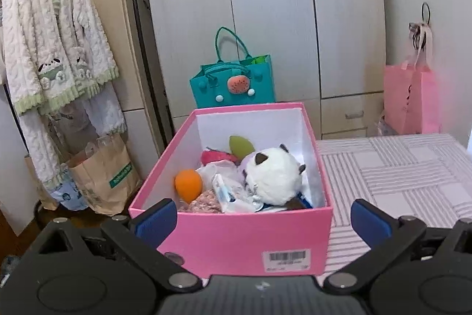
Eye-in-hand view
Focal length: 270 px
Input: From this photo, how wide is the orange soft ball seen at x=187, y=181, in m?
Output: around 0.042 m
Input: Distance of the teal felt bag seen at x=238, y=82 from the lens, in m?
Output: around 0.965 m
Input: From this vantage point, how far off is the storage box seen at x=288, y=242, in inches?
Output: around 10.0 in
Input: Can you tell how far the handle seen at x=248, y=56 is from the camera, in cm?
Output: around 112.2 cm
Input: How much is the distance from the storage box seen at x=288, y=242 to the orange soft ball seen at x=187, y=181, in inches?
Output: around 7.3 in
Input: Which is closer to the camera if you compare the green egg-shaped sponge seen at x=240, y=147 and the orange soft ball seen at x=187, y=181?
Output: the orange soft ball
